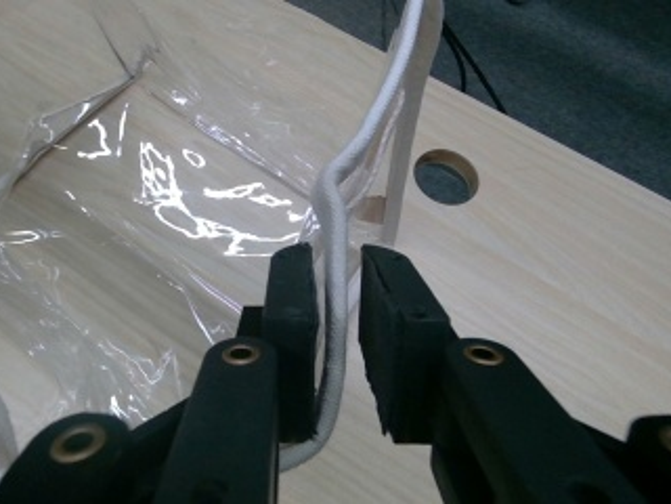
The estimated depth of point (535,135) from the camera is 15.1 in.
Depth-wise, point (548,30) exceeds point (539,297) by 43.3 in.
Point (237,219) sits 12.3 in from the camera.
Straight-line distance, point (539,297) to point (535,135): 5.6 in.
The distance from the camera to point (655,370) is 12.2 in.
